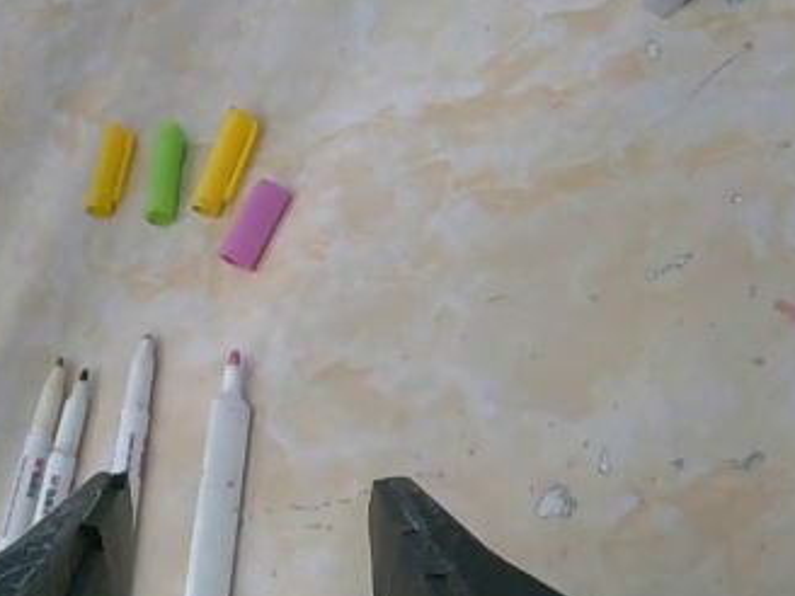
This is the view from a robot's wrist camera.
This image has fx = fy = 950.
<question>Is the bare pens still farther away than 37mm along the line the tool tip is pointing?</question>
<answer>Yep.</answer>
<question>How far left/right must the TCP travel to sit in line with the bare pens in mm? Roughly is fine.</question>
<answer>Left 15mm.</answer>
